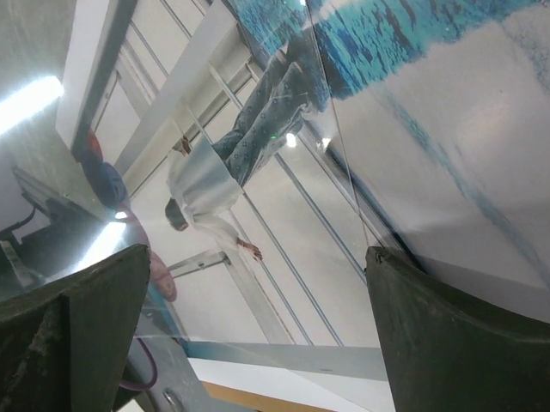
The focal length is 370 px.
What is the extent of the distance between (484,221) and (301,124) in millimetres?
74

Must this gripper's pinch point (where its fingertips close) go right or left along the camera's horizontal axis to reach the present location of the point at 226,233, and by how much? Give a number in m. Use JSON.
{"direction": "left", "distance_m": 0.022}

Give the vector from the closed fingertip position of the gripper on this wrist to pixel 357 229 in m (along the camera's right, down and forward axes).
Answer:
(0.041, -0.008, 0.004)

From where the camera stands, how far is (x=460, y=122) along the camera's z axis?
108 mm

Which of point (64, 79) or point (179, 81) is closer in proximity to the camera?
point (179, 81)

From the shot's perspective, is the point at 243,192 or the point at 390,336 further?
the point at 243,192

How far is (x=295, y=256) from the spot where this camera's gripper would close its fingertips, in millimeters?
44

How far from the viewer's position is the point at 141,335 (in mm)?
530

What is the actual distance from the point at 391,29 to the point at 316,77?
0.106 ft

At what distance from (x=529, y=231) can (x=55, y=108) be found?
405 millimetres

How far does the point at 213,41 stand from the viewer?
0.16m

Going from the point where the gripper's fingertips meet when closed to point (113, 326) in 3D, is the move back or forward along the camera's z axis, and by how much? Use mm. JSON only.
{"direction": "back", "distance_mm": 37}

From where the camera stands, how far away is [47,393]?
80mm

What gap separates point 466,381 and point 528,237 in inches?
2.29

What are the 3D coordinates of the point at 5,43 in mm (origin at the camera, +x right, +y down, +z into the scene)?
(-292, -176, 395)

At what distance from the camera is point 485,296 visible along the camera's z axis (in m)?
0.13

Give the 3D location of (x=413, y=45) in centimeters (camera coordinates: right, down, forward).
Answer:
(4.0, -4.7, 10.8)

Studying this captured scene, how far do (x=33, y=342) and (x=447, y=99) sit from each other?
0.12 m

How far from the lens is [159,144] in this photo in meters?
0.24

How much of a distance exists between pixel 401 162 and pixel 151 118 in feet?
0.54

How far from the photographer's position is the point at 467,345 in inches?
2.79

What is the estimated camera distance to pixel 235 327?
0.28 m

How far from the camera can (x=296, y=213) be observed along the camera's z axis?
0.17 meters

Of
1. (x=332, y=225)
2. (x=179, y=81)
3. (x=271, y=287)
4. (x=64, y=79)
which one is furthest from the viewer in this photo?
(x=64, y=79)

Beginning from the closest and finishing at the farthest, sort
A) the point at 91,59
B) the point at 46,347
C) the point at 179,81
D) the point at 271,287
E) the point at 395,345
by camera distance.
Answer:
the point at 46,347, the point at 395,345, the point at 179,81, the point at 271,287, the point at 91,59

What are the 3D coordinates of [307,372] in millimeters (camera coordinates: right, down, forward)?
(20, 101, 227)

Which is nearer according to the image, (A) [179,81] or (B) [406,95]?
(B) [406,95]
